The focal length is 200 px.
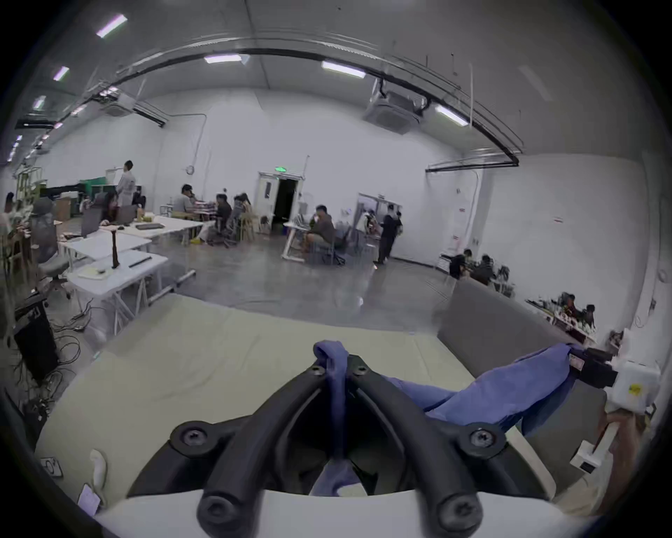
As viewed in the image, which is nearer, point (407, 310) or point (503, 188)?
point (407, 310)

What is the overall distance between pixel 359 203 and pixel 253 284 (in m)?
5.15

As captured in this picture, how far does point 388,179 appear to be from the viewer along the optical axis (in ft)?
21.48

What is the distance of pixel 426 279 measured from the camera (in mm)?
5694

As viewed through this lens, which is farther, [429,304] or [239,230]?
[239,230]

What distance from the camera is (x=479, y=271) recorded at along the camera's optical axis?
12.253 ft

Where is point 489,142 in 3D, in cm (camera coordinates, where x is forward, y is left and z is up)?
(457.7, -529.2, 439.0)

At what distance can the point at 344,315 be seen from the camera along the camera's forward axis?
2.47 m

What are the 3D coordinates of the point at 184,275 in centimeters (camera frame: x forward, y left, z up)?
(215.4, 200.7, -7.3)

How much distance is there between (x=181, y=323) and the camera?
0.83 m

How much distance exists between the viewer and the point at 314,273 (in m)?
3.84

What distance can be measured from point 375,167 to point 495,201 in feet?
15.82

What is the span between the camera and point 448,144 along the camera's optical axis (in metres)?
6.20

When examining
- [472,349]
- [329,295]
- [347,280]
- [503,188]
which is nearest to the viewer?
[472,349]

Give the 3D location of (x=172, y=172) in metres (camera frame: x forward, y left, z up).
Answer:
(5.078, 6.008, 3.539)

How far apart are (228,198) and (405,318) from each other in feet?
21.07

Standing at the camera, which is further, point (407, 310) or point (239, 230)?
point (239, 230)

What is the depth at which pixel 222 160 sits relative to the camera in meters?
5.42

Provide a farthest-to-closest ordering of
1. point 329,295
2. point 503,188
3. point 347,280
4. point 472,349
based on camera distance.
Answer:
point 503,188 → point 347,280 → point 329,295 → point 472,349

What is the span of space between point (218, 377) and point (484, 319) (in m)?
1.40

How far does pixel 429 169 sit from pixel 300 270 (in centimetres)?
618.3

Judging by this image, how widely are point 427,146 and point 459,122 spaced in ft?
6.62

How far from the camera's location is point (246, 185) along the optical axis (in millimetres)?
5870
